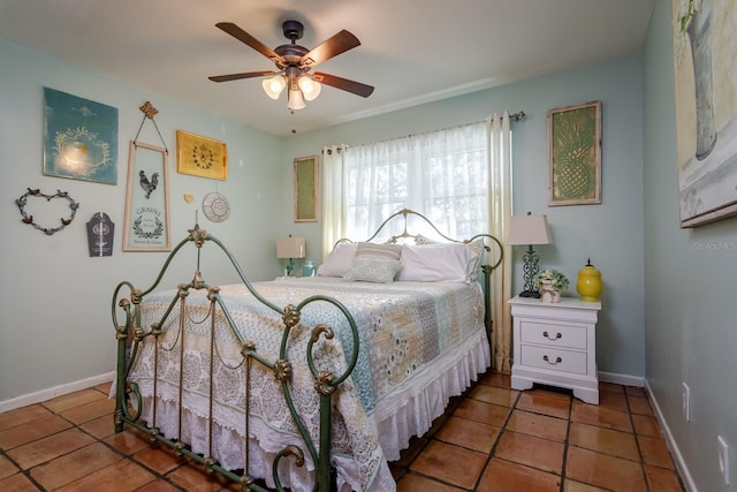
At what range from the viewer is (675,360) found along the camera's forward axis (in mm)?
1705

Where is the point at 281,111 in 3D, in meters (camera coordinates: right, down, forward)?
(-0.92, -1.42, 3.81)

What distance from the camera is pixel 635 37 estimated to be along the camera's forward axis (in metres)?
2.48

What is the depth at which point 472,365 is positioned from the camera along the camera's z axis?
271cm

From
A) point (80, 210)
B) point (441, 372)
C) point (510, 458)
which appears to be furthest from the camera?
point (80, 210)

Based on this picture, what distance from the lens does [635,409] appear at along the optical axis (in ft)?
7.54

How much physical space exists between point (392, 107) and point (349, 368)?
3.12 meters

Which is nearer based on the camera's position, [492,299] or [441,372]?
[441,372]

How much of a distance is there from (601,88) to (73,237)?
4245 millimetres

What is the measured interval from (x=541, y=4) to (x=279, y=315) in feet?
7.59

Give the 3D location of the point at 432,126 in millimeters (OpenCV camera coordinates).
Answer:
(629, -1179, 3549)

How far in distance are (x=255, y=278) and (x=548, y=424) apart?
3263mm

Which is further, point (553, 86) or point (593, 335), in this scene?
point (553, 86)

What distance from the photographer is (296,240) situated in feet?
13.5

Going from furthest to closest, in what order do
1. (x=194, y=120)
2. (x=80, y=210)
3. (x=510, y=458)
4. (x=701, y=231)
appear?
(x=194, y=120) > (x=80, y=210) > (x=510, y=458) > (x=701, y=231)

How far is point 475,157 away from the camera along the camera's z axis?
3.27 metres

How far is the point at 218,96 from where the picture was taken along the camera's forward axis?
3395 mm

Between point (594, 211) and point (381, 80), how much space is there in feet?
6.69

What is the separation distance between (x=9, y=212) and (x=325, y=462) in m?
2.79

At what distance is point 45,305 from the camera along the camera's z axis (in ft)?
8.63

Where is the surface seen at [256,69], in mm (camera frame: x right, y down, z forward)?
(-906, -1421, 2908)

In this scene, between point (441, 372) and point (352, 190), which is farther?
point (352, 190)

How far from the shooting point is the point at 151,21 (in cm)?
227
